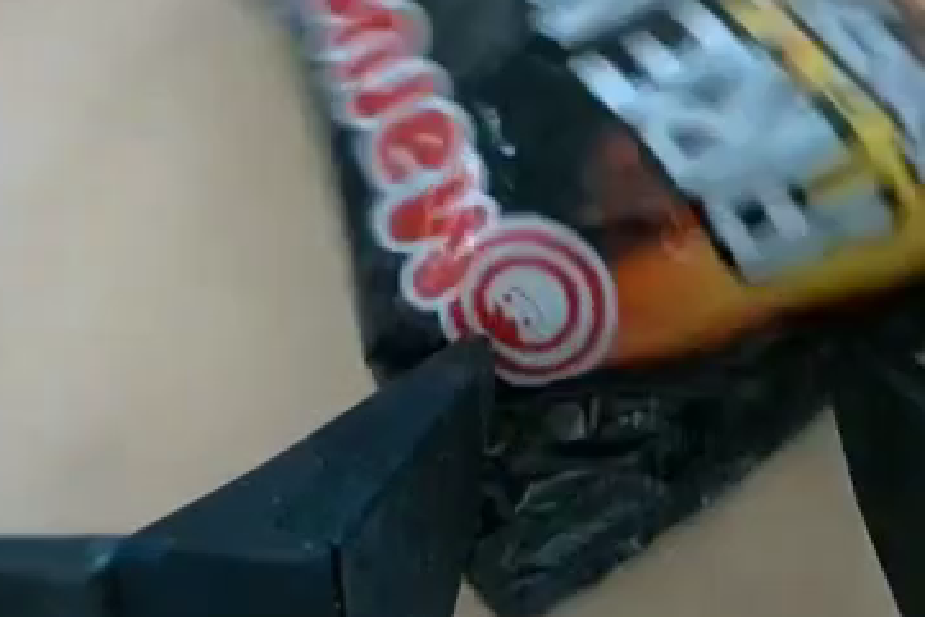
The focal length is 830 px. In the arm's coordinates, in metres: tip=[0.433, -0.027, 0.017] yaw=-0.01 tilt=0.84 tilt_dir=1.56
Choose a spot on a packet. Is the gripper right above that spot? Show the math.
Packet: pixel (749, 47)
Going straight down, the gripper lands at: (660, 368)
Offset right in the image ≈ 0.011 m
Offset up in the image ≈ 0.031 m
Image right, in the arm's axes = (cos(yaw), sin(yaw)) = (cos(-0.01), sin(-0.01)) = (1.000, -0.010)
Image up, in the arm's axes = (-sin(yaw), cos(yaw)) = (0.010, 1.000)
Move = offset right * image right + offset up * image up = 0.011 * (1.000, -0.010) + 0.031 * (0.010, 1.000) = (0.011, 0.031) m
Target = tip + move = (0.433, -0.027) + (0.011, 0.031) = (0.444, 0.004) m
Length of the move = sqrt(0.011^2 + 0.031^2) = 0.033 m
Lined up (within 0.02 m)? 0.033 >= 0.02, so no
